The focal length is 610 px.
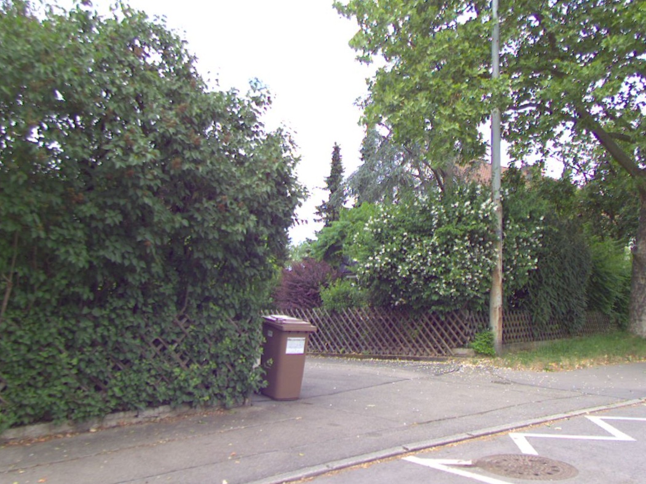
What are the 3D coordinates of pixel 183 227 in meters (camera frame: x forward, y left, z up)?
(6.43, 1.49, 0.14)

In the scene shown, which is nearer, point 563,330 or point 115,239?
point 115,239

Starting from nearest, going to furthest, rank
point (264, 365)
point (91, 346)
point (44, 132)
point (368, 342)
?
point (44, 132)
point (91, 346)
point (264, 365)
point (368, 342)

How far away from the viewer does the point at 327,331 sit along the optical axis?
14.8 meters

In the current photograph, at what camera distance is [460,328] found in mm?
12417

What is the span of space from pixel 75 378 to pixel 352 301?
31.4 ft

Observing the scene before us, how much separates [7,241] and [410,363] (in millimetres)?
8279

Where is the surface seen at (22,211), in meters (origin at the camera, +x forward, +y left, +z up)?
(5.06, 2.56, 0.25)

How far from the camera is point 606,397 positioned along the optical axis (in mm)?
8801

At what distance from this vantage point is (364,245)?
13199mm

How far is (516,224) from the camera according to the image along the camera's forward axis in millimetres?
12529

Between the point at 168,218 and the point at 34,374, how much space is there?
203 centimetres

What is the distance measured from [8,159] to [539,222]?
1066cm

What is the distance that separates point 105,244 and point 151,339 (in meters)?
1.20

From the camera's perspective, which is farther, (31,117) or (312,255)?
(312,255)

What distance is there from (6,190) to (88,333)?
1597mm

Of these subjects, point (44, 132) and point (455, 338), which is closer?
point (44, 132)

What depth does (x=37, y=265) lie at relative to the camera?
5681mm

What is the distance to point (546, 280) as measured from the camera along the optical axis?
49.0 feet

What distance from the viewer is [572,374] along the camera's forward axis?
10831 mm

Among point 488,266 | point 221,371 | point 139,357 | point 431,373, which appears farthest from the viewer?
point 488,266

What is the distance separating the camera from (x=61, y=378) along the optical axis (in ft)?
18.6

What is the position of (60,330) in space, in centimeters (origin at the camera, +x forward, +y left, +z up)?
(578, 257, -84)
